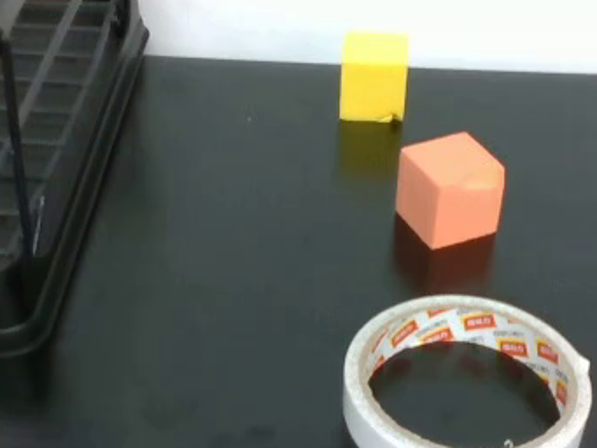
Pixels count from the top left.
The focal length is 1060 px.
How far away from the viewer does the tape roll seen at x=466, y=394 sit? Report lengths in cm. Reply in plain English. The camera is separated from the tape roll seen at x=466, y=394 by 42.1 cm.
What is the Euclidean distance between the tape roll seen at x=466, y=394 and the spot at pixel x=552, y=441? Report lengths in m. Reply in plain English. The segment joining the tape roll seen at x=466, y=394 and the spot at pixel x=552, y=441 has a length of 0.053 m.
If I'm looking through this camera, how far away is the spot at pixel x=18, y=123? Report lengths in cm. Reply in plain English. The spot at pixel x=18, y=123 appears at a camera distance of 41.2 cm.
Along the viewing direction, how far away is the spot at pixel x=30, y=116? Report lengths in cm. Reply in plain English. From the lens, the spot at pixel x=30, y=116 is about 56.5 cm away.
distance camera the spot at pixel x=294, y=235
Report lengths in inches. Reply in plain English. Measured from the camera, the spot at pixel x=294, y=235 is 19.8 in away.
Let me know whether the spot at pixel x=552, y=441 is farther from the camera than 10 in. Yes.
